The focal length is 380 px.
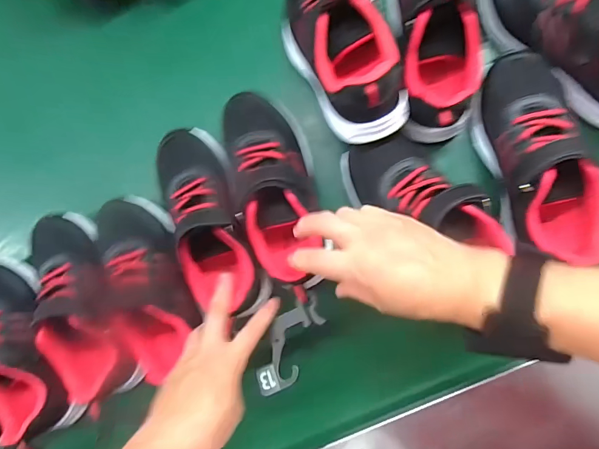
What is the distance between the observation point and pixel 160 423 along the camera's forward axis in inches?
10.68

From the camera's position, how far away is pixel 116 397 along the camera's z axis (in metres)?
0.400

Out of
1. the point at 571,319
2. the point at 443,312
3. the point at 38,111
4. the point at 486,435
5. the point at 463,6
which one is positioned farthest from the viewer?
the point at 38,111

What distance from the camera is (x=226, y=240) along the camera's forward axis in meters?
0.364

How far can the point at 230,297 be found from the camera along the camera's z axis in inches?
14.21

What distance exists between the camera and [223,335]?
1.104 ft

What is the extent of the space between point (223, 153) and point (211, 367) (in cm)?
22.2

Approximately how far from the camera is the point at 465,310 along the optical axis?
0.247 m

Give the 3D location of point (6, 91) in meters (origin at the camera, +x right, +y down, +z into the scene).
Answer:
(-0.740, -0.337, 0.965)

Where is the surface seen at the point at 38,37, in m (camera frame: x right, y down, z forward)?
(-0.701, -0.501, 1.024)

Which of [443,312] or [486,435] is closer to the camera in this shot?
[443,312]

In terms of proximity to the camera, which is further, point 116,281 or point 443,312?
point 116,281

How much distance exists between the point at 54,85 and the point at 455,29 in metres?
1.160

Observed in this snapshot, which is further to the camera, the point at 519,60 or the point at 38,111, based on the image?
the point at 38,111

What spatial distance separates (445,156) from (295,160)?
16.0 centimetres

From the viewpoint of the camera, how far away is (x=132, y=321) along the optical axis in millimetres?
389

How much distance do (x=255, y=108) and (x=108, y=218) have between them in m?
0.202

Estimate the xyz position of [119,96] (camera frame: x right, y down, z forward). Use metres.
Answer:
(-0.447, -0.320, 0.948)

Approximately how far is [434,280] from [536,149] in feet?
0.535

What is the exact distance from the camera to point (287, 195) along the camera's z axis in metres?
0.346

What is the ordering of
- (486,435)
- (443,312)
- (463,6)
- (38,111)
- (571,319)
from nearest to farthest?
(571,319)
(443,312)
(463,6)
(486,435)
(38,111)

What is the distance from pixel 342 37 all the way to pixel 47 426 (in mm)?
503

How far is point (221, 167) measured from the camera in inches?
16.37
